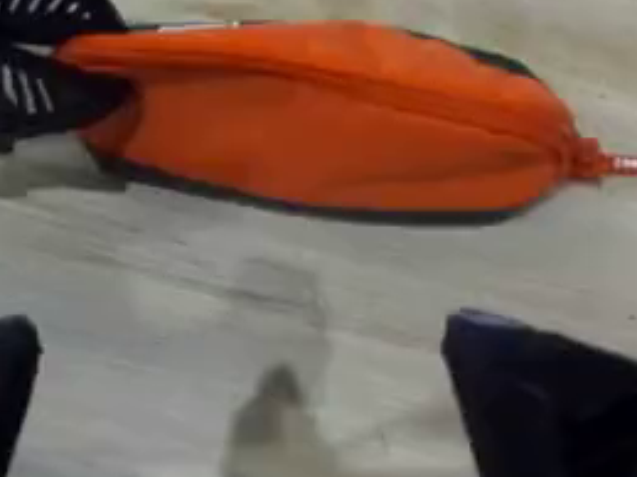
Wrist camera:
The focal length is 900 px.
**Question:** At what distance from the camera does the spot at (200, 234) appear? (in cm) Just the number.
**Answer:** 43.9

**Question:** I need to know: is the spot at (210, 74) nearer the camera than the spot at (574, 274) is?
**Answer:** yep

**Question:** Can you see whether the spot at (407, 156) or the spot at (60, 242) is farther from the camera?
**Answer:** spot at (60, 242)

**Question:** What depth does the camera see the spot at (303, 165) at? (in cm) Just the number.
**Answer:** 38.7

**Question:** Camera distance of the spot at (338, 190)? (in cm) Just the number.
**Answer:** 39.7

